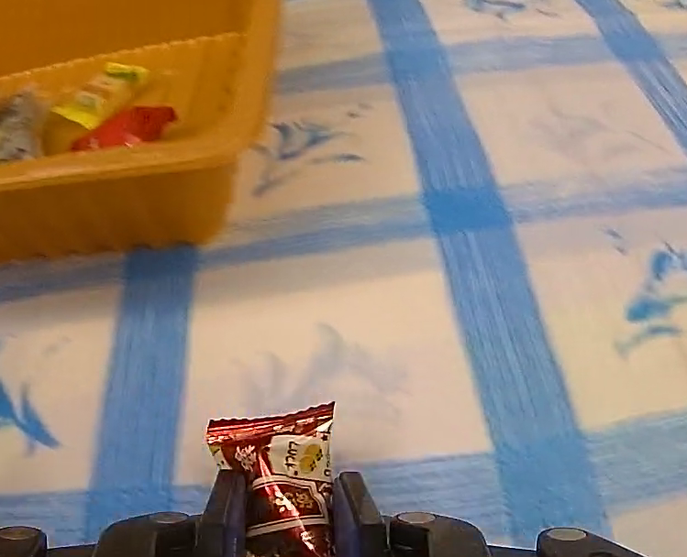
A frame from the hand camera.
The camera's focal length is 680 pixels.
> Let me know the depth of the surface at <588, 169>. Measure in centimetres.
25.7 cm.
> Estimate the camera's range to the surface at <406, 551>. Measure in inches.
Its depth is about 3.7 in.
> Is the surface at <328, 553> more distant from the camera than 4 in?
Yes.
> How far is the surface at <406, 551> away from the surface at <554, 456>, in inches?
approx 3.8 in
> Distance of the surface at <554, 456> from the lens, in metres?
The depth is 0.177 m.
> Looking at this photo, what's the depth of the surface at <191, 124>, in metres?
I'd say 0.301 m.
